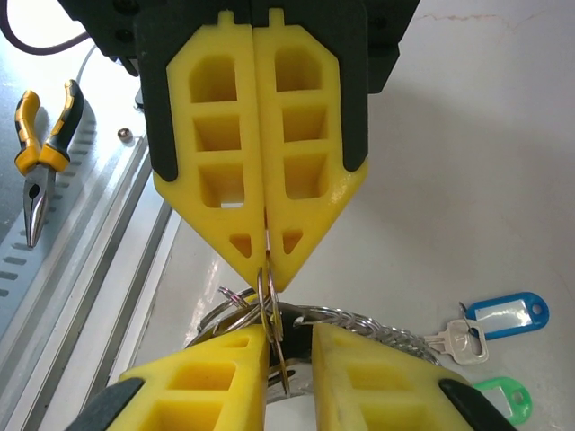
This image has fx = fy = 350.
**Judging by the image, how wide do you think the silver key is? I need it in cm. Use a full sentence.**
The width across the silver key works out to 3.0 centimeters.

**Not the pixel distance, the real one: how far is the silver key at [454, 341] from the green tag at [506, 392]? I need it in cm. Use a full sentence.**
Between the silver key at [454, 341] and the green tag at [506, 392], the distance is 3.4 centimeters.

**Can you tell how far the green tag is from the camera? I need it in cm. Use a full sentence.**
The green tag is at a depth of 18.6 centimeters.

